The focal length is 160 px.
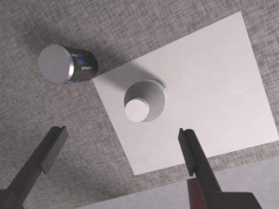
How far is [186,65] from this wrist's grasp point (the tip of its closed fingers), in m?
0.267

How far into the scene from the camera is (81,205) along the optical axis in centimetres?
50.5

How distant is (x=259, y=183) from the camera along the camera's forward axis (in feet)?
4.159

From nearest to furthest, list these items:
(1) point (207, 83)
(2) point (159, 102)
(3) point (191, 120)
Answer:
(2) point (159, 102) < (1) point (207, 83) < (3) point (191, 120)

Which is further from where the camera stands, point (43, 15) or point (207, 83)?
point (43, 15)

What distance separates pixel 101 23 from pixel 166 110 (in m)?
0.253

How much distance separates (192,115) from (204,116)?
27mm

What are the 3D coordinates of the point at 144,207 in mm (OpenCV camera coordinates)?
(44, 986, 1540)

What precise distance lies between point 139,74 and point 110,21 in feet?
0.449

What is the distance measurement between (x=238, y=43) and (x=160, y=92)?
0.209 meters

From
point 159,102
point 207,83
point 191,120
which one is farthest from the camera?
point 191,120

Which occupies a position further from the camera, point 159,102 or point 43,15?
point 43,15

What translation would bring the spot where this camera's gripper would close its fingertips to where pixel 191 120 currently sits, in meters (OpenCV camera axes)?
(0.135, 0.015, 0.238)

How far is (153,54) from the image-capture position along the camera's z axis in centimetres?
36.2

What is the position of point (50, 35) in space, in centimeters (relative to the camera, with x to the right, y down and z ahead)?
(-22.2, -17.1, 40.3)

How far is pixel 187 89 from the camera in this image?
364 mm

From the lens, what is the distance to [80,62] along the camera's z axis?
31.5 centimetres

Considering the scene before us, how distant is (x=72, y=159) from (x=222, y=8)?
0.526 meters

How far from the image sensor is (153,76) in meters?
0.373

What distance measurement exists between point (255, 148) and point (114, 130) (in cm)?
33.1

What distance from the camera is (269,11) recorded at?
11.94 inches

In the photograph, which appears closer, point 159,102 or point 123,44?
point 159,102

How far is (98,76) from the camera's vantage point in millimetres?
400

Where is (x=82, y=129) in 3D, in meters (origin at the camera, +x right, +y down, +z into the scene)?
(-0.156, 0.068, 0.443)

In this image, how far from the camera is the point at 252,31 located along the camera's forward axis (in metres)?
0.316

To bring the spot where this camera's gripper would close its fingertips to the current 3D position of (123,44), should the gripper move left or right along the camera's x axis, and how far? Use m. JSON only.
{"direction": "left", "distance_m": 0.024}
